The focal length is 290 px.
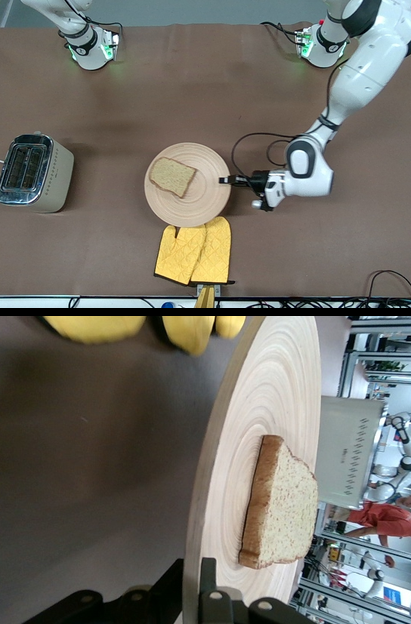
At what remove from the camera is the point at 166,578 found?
13.7cm

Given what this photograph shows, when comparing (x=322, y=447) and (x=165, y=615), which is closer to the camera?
(x=165, y=615)

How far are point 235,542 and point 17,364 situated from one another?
175mm

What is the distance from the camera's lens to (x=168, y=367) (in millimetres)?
238

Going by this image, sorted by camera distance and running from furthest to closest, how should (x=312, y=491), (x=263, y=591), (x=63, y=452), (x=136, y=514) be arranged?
1. (x=312, y=491)
2. (x=263, y=591)
3. (x=136, y=514)
4. (x=63, y=452)

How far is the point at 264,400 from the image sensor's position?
0.222 metres

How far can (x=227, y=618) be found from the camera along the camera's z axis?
0.098 meters

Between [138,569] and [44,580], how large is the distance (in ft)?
0.294

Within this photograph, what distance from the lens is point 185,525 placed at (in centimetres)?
31.0

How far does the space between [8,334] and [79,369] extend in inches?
1.52

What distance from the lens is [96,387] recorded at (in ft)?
0.593

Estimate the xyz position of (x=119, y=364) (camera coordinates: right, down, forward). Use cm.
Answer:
(-5.6, -6.9, 19.4)

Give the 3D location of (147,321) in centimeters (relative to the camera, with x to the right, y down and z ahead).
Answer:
(-4.1, -10.4, 20.7)

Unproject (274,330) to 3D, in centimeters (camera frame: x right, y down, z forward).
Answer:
(4.6, -9.3, 19.5)

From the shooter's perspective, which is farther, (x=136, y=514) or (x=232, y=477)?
(x=136, y=514)

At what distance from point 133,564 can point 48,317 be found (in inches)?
7.32

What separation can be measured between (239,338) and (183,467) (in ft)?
0.557

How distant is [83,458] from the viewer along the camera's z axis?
0.183 m

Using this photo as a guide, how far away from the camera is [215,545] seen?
0.195m

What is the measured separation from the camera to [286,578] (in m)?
0.320

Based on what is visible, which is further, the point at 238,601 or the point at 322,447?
the point at 322,447

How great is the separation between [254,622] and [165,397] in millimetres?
185

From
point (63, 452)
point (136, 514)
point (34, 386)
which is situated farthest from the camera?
point (136, 514)
